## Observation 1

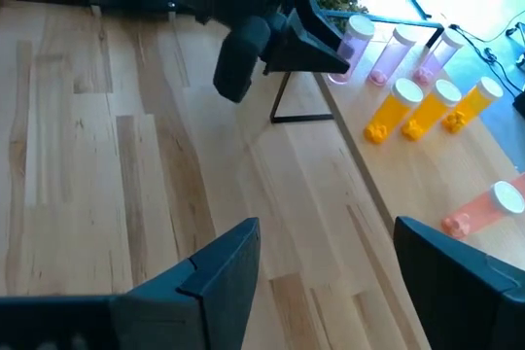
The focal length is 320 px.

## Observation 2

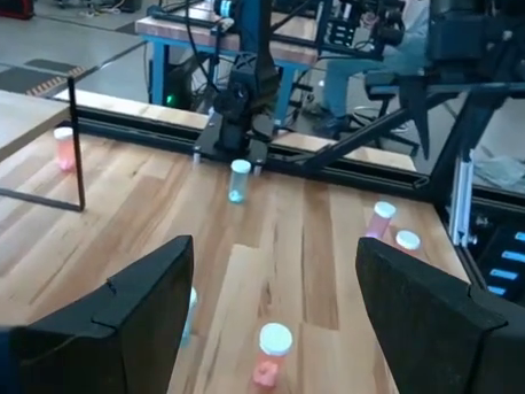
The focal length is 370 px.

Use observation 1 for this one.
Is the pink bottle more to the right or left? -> Right
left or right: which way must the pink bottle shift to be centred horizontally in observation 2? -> Left
